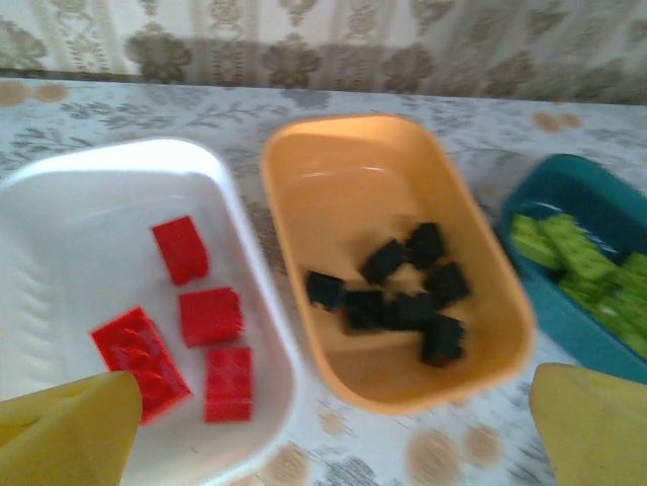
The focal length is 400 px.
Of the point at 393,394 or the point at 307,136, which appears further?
the point at 307,136

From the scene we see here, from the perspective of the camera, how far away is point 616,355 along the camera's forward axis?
29.1 cm

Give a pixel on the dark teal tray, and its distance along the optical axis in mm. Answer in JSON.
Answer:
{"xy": [566, 182], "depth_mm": 394}

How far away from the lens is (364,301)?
30.8 cm

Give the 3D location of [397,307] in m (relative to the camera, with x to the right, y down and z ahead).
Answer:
(0.054, 0.049, 0.302)

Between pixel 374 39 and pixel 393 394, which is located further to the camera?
pixel 374 39

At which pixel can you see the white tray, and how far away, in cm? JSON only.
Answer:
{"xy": [238, 203], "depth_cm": 29.0}

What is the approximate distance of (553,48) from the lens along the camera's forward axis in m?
0.478

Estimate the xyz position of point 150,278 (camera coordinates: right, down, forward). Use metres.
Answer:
(-0.141, 0.028, 0.313)

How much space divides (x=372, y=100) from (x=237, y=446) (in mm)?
387

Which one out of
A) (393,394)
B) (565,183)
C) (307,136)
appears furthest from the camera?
(565,183)

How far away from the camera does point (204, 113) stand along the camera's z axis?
415 millimetres

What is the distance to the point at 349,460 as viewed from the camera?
0.275m

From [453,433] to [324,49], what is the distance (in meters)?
0.399

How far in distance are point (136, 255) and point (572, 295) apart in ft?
1.238

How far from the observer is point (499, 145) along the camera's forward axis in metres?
0.468

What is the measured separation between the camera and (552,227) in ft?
1.206

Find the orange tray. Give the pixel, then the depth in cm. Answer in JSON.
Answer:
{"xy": [485, 263], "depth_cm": 31.3}

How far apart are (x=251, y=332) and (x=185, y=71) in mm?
309

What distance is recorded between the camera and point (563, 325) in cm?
31.3
